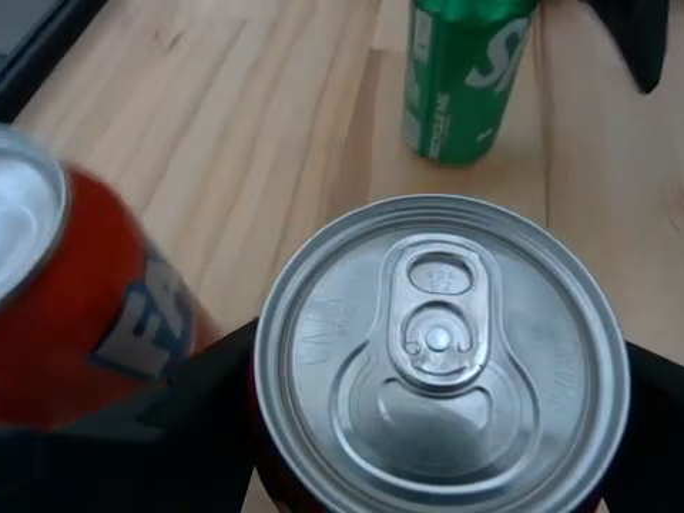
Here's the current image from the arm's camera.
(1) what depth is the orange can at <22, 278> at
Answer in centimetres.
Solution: 9.1cm
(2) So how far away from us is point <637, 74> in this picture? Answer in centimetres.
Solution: 20.2cm
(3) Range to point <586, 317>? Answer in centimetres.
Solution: 7.2cm
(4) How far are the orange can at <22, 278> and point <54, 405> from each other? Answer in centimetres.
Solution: 3.3cm
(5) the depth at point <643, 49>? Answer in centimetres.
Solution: 19.6cm
